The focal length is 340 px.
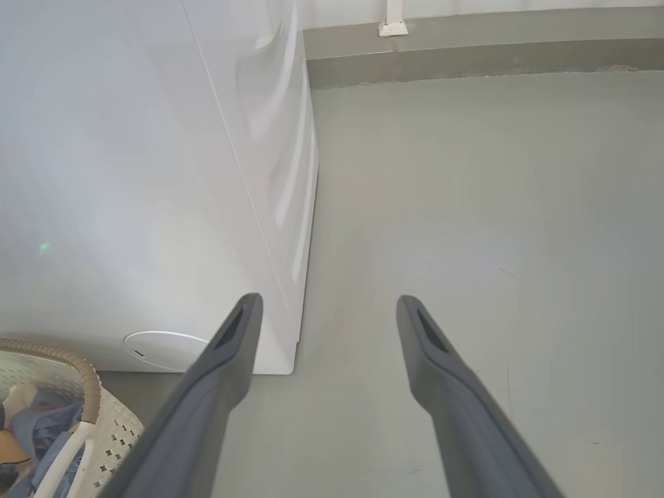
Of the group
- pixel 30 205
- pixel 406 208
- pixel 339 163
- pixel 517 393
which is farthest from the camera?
pixel 339 163

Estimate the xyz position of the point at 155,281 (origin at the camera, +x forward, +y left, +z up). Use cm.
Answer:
(22.9, 12.2, -2.3)

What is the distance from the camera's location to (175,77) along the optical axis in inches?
5.51

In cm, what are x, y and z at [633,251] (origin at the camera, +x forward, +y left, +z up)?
(45.8, -40.0, -0.3)

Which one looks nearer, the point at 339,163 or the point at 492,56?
the point at 339,163

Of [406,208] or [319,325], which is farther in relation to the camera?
[406,208]

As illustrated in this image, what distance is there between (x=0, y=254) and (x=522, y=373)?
473 mm

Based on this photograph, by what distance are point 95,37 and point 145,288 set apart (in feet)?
0.560

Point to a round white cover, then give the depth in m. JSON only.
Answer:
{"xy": [162, 349], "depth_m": 0.324}

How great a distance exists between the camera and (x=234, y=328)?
8.5 centimetres

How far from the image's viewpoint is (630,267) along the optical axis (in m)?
0.442

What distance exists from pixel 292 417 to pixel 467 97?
744 mm

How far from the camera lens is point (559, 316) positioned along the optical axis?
1.340 feet

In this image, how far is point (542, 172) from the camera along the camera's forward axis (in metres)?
0.580

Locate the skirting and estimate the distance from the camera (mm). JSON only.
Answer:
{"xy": [498, 48], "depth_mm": 783}

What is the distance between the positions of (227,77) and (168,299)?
160 mm

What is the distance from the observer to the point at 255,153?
25.0 centimetres

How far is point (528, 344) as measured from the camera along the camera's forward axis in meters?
0.389

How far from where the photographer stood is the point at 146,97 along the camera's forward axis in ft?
0.422
